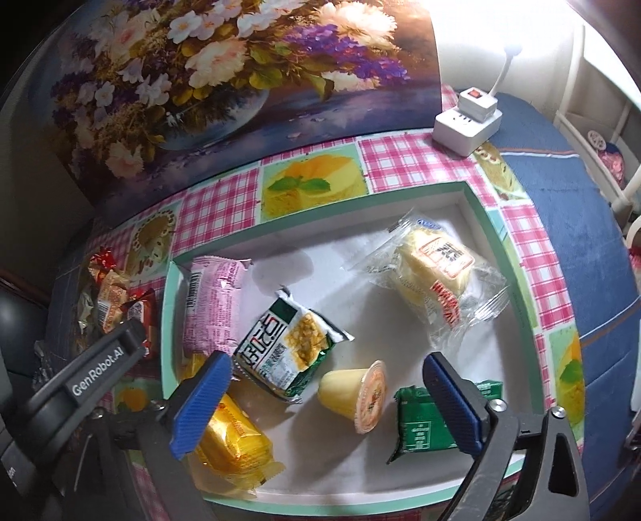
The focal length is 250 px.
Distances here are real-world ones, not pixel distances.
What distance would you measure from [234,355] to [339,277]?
103 millimetres

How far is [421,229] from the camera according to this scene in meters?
0.159

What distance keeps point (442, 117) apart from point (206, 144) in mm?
285

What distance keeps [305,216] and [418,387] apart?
158 millimetres

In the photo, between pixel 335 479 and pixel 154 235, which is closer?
pixel 335 479

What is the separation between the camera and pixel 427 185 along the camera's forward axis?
0.576ft

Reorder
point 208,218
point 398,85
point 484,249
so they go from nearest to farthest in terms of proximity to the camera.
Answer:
point 484,249
point 398,85
point 208,218

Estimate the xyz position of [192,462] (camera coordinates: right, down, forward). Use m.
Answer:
(-0.127, 0.175, 0.164)

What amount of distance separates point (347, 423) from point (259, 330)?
9.3 cm

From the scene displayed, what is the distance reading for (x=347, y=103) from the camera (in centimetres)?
22.4

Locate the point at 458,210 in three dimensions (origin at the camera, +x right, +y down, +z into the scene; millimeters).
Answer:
(120, -65, 192)

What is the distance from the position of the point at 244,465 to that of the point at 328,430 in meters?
0.067

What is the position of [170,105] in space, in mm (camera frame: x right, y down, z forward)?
(-189, -217, 198)

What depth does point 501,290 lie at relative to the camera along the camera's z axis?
0.140 meters

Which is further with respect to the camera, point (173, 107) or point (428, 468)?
point (173, 107)

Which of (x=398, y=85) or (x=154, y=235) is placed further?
(x=154, y=235)

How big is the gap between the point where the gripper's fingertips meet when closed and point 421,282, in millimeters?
67

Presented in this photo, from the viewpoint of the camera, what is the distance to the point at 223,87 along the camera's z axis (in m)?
0.197

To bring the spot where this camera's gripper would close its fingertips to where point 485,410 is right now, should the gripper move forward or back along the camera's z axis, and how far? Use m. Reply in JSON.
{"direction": "back", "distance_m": 0.068}

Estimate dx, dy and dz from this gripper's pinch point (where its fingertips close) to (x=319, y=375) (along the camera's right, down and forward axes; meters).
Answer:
(-0.005, 0.033, 0.044)

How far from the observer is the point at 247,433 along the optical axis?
0.143 metres

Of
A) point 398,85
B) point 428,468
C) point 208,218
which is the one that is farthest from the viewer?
point 208,218

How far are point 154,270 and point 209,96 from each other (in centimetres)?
22.7

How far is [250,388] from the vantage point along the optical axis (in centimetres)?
18.1

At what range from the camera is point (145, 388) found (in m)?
0.209

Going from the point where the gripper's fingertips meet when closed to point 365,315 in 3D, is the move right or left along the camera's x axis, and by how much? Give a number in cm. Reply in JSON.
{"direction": "right", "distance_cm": 3.0}

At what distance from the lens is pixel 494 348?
14.8 cm
